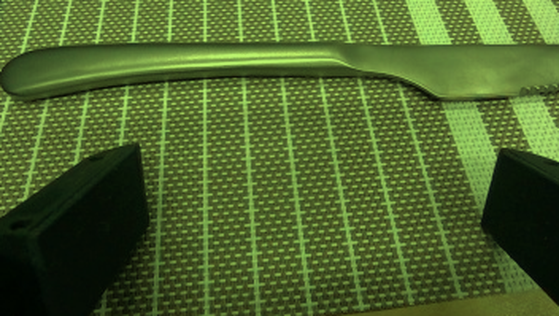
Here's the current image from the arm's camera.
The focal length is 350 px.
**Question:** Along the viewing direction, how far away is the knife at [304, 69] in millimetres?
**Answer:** Estimated at 111mm.

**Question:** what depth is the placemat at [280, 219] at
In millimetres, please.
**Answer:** Roughly 95mm.

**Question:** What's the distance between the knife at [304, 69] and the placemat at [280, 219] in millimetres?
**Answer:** Somewhere around 49mm.

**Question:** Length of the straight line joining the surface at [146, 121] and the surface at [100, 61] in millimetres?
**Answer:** Roughly 25mm.

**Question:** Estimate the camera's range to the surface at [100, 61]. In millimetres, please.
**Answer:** I'd estimate 110mm.

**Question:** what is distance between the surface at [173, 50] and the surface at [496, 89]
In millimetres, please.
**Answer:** The distance is about 104mm.

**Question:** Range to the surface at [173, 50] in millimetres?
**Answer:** 111mm, roughly.

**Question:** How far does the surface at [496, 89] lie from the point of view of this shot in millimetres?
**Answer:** It's roughly 108mm from the lens.

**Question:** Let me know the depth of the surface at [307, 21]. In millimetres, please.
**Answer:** The depth is 124mm.

